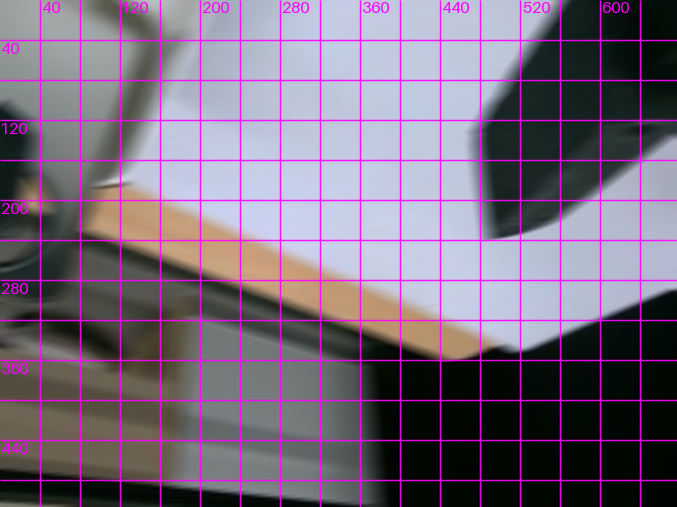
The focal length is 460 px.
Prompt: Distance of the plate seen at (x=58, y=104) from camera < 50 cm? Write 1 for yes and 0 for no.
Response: 1

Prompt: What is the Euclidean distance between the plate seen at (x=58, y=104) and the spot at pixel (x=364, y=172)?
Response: Roughly 21.0 cm in a straight line.

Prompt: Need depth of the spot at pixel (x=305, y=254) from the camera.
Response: 42.7 cm.

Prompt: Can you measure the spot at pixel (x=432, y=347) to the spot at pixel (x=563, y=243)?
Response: I'd say 26.4 cm.

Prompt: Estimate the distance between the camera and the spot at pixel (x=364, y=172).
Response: Somewhere near 35.2 cm.

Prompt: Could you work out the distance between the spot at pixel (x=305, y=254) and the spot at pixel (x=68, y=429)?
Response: I'd say 106.2 cm.

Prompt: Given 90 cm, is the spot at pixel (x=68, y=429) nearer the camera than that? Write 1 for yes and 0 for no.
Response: 0

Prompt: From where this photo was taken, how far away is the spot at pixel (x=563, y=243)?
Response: 44.9 cm from the camera.

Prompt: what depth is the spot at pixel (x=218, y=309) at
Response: Somewhere near 161.9 cm.

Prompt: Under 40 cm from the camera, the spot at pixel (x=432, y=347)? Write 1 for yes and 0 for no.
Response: 0

